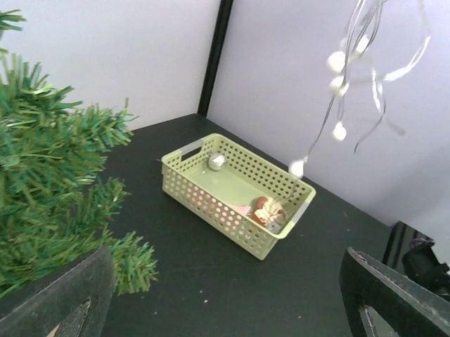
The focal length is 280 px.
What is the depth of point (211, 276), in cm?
47.9
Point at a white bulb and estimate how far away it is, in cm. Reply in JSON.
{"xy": [339, 133], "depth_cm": 77.3}
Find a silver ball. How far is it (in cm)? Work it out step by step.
Location: (218, 159)
Endpoints: (208, 161), (226, 161)
Size in pixels = 226 − 208 = 18 px
True size ≈ 4.5 cm
Distance from the camera = focal length × true size / size in pixels = 280 × 4.5 / 18 = 70.0 cm
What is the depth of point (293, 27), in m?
0.760
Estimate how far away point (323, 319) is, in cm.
46.5
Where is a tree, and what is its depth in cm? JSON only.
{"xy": [44, 203], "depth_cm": 17.7}
